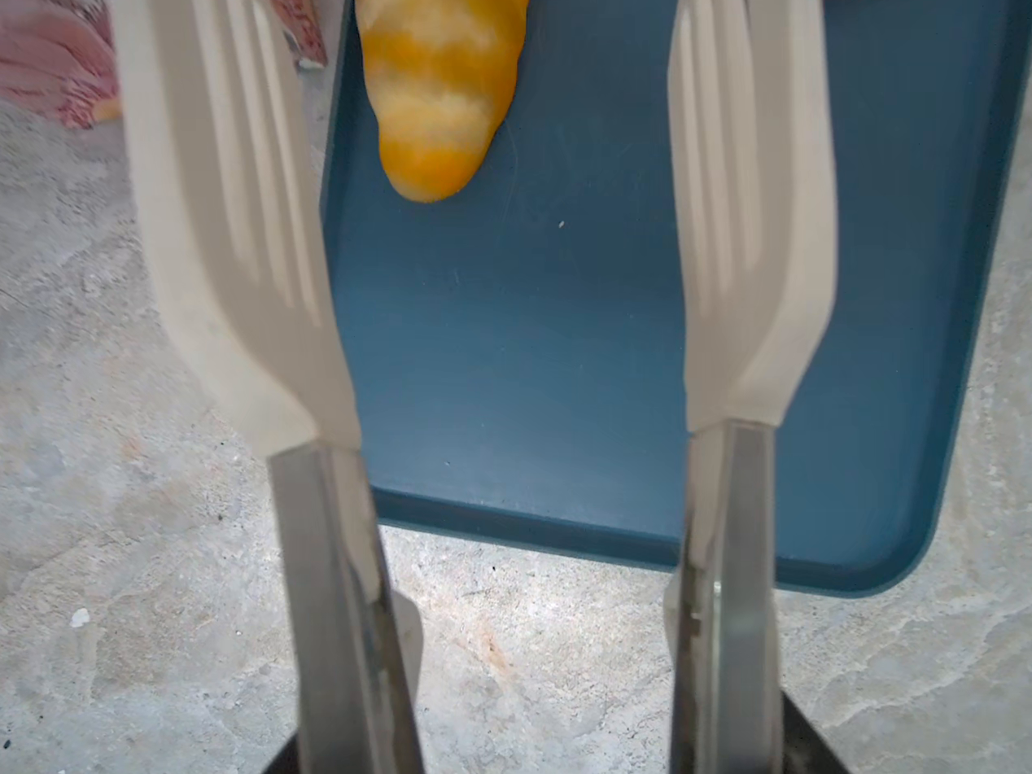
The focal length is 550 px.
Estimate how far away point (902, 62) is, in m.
0.23
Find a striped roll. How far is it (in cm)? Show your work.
Location: (446, 17)
Opposite edges: (356, 0), (526, 24)
Size in the image = √((526 - 356)² + (24 - 0)²) = 172 px
Real size ≈ 6.0 cm
Depth = focal length · real size / size in the image = 550 · 6.0 / 172 = 19.2 cm
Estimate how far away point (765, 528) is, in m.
0.07
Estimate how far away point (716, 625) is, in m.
0.07
